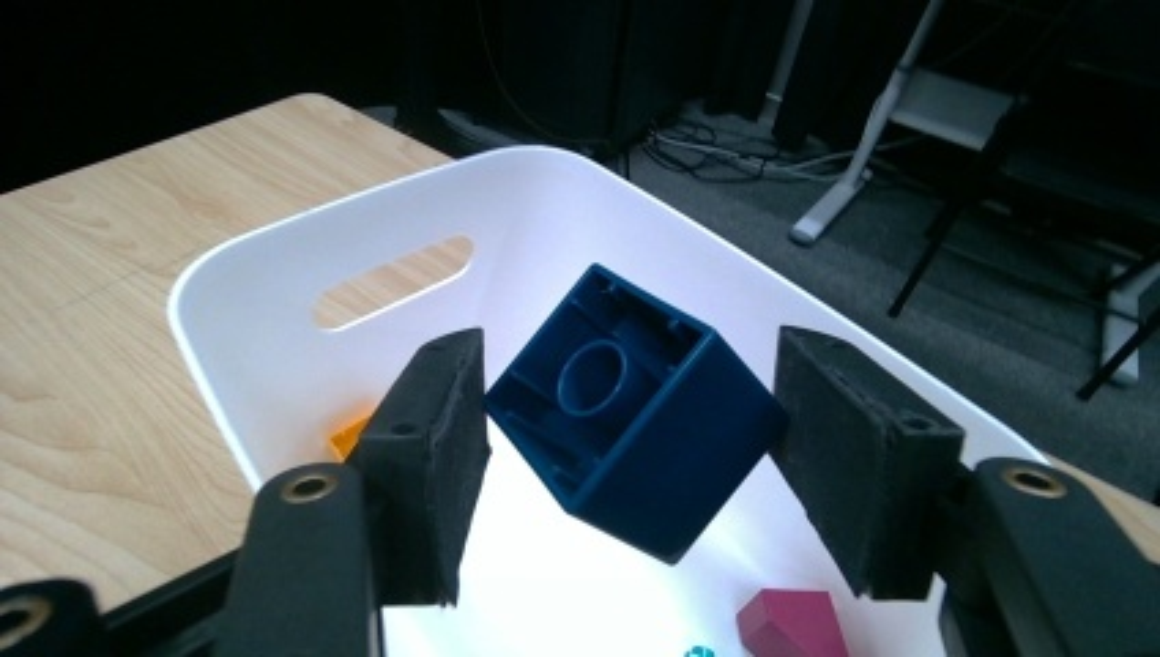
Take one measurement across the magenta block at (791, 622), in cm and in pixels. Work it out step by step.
True span ≈ 4.0 cm
Endpoints: (740, 622), (835, 622)
Apparent span = 835 − 740 = 95 px
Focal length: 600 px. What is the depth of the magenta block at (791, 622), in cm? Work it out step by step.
Depth = focal length × true span / apparent span = 600 × 4.0 / 95 = 25.3 cm
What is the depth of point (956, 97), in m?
1.526
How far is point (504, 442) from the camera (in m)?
0.328
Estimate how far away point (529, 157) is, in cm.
27.3
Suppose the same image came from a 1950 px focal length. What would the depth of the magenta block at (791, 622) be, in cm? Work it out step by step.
Depth = focal length × true span / apparent span = 1950 × 4.0 / 95 = 82.1 cm
